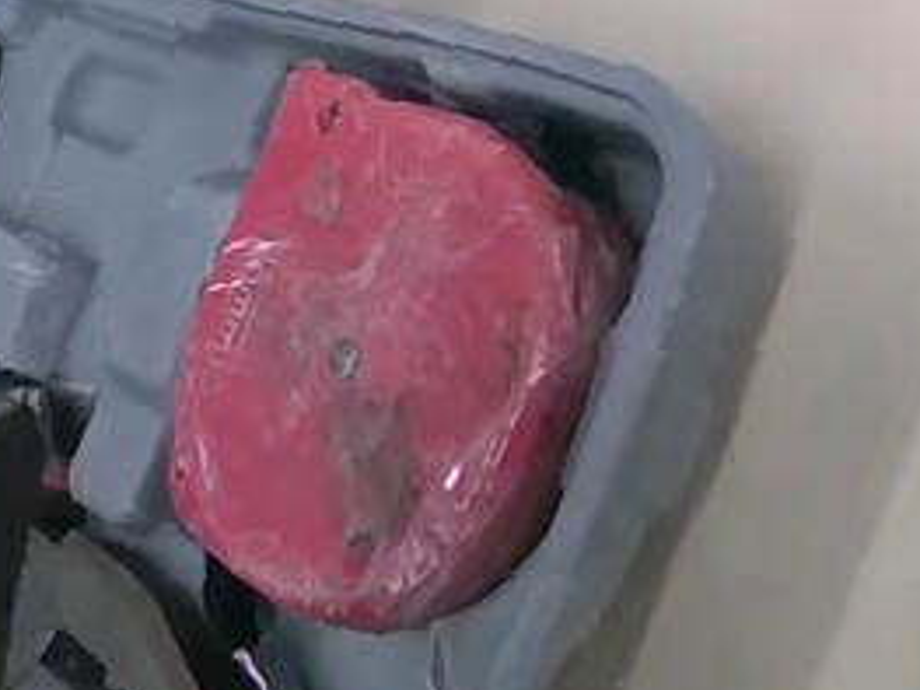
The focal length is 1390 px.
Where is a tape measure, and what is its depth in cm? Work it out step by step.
Position in the image: (379, 327)
Edges: (301, 613), (473, 121)
Apparent size = sqrt((473 - 301)^2 + (613 - 121)^2) = 521 px
Physical size ≈ 5.5 cm
Distance = focal length * physical size / apparent size = 1390 * 5.5 / 521 = 14.7 cm
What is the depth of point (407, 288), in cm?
14.7
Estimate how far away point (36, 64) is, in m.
0.228
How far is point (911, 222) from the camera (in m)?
0.139
